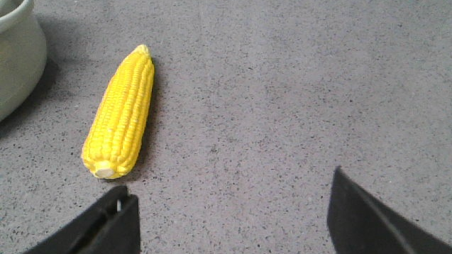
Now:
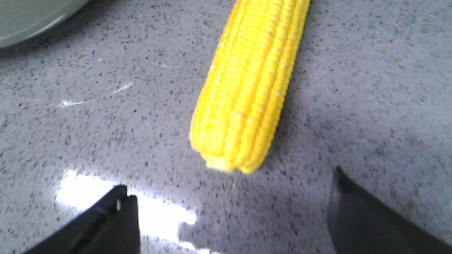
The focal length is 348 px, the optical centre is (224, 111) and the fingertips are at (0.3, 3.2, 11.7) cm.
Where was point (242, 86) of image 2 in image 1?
[111, 118]
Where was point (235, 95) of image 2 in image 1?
[107, 122]
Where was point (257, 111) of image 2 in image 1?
[122, 128]
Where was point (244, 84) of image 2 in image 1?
[112, 116]
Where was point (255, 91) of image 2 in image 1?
[120, 119]
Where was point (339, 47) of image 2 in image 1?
[179, 106]
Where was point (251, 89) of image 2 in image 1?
[117, 118]
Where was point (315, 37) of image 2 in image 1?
[164, 104]
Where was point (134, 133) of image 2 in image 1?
[45, 183]
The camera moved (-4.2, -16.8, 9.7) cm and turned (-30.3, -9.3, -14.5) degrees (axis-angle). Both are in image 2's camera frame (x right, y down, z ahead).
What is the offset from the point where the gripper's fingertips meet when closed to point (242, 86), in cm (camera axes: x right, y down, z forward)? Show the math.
Same point in image 1: (111, 118)
Lens distortion: small
Corrected for the turn = (111, 118) rotated by (30.3, 9.3, 14.5) degrees = (186, -104)
Shift in y = -104 - 86 = -190 px
Pixels from centre = -104 - 111 = -215 px
Depth = (focal length × move down - pixels from centre × move ahead) / shift = (348 × (-16.8) - (-215) × 9.7) / (-190) = (-5846.4 - (-2085.5)) / (-190) = -3760.9 / (-190) = 19.8 cm
Right of the camera = (x - centre x) × depth / focal length = (242 - 224) × 19.8 / 348 = 1.0 cm
Down from the camera = (y - centre y) × depth / focal length = (86 - 111) × 19.8 / 348 = -1.4 cm
Offset = (right, down, depth) - fingertips = (1.0, -1.4, 19.8) - (0.3, 3.2, 11.7) = (0.7, -4.6, 8.1) cm
Would the fingertips close on that exact spot? no
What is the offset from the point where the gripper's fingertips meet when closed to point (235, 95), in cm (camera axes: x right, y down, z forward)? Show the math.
Same point in image 1: (107, 122)
Lens distortion: small
Corrected for the turn = (107, 122) rotated by (30.3, 9.3, 14.5) degrees = (181, -100)
Shift in y = -100 - 95 = -195 px
Pixels from centre = -100 - 111 = -211 px
Depth = (focal length × move down - pixels from centre × move ahead) / shift = (348 × (-16.8) - (-211) × 9.7) / (-195) = (-5846.4 - (-2046.7)) / (-195) = -3799.7 / (-195) = 19.5 cm
Right of the camera = (x - centre x) × depth / focal length = (235 - 224) × 19.5 / 348 = 0.6 cm
Down from the camera = (y - centre y) × depth / focal length = (95 - 111) × 19.5 / 348 = -0.9 cm
Offset = (right, down, depth) - fingertips = (0.6, -0.9, 19.5) - (0.3, 3.2, 11.7) = (0.3, -4.1, 7.8) cm
Would the fingertips close on that exact spot? no
